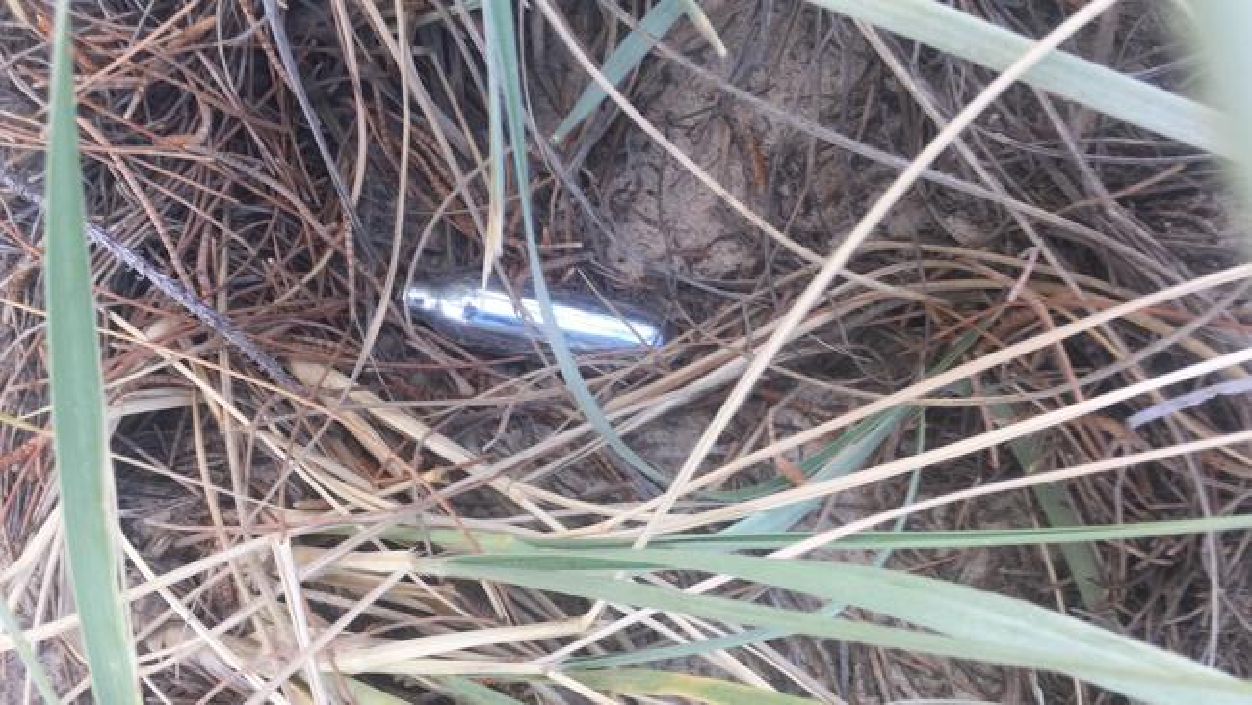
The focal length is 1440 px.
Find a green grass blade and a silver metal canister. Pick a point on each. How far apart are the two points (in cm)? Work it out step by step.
Green grass blade: pixel (1058, 517), depth ≈ 33.9 cm
Silver metal canister: pixel (526, 318), depth ≈ 34.4 cm
Offset in the image plane ≈ 13.4 cm
Depth offset = 34.4 − 33.9 = 0.5 cm
Straight-line distance = √(offset in the image plane² + depth offset²) = √(13.4² + 0.5²) = 13.4 cm
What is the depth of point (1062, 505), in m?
0.339
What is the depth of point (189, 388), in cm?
34.5
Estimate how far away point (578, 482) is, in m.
0.353
